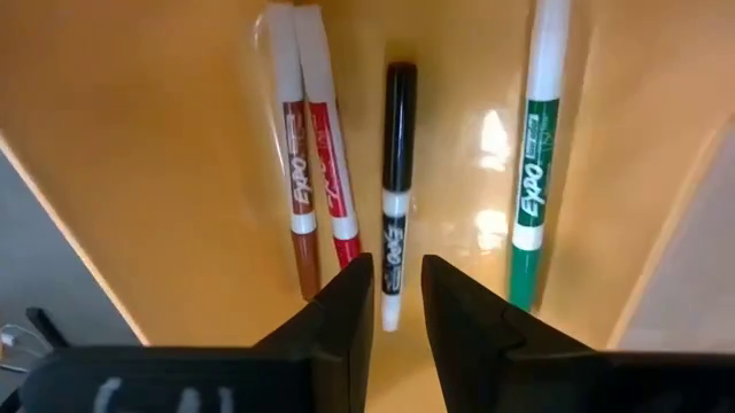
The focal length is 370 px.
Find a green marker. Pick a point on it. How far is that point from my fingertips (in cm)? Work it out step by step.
Where the fingertips would meet: pixel (404, 274), depth ≈ 11.0 cm
Green marker: pixel (540, 76), depth ≈ 11.3 cm
Forward = object depth − fingertip depth = 11.3 − 11.0 = 0.3 cm
Right of the fingertips ≈ 4.2 cm
Down from the fingertips ≈ -6.0 cm
Straight-line distance = √(forward² + right² + down²) = √(0.3² + 4.2² + (-6.0)²) = 7.3 cm
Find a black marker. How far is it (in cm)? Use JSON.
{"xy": [402, 70], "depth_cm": 12.2}
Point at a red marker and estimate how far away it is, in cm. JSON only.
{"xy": [304, 32], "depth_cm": 11.9}
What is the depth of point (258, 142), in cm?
14.2
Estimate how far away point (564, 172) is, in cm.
13.7
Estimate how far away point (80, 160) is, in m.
0.083
